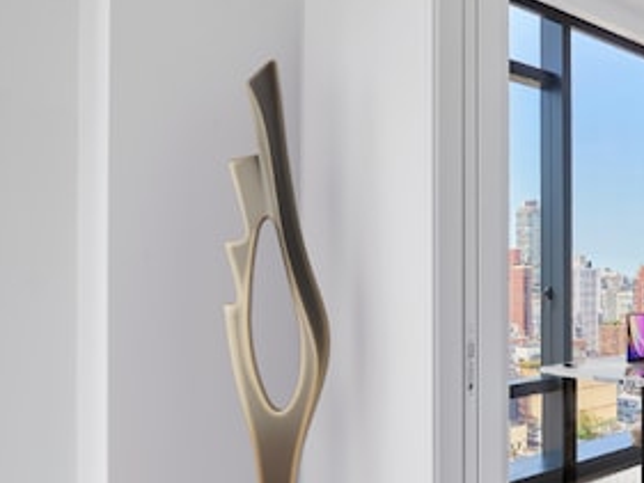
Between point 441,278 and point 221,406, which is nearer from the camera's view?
point 441,278

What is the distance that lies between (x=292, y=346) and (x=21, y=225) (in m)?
0.82

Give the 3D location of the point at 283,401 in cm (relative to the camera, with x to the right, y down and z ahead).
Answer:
(-10, 48, 207)

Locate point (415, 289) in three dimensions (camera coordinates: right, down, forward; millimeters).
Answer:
(237, 120, 1656)

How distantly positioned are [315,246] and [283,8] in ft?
2.39

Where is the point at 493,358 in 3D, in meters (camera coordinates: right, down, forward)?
(0.45, 0.30, 1.69)

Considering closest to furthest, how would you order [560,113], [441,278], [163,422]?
1. [441,278]
2. [163,422]
3. [560,113]

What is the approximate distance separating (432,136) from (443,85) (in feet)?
0.42

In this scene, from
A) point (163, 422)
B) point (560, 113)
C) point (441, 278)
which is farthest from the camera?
point (560, 113)

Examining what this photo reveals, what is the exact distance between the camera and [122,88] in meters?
1.94

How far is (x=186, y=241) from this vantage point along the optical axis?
1994 millimetres

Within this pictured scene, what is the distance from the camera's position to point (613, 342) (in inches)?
155

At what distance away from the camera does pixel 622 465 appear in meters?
3.81

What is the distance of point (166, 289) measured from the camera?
1.96m

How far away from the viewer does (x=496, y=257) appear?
1700mm

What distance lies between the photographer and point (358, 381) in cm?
188

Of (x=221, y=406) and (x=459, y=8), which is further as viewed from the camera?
(x=221, y=406)

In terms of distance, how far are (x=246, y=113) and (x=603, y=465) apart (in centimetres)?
304

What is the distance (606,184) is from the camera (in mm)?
3975

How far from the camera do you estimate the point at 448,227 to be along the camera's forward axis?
1620mm

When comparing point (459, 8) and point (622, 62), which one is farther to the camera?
point (622, 62)

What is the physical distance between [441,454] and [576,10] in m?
2.89

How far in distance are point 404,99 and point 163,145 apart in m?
0.68
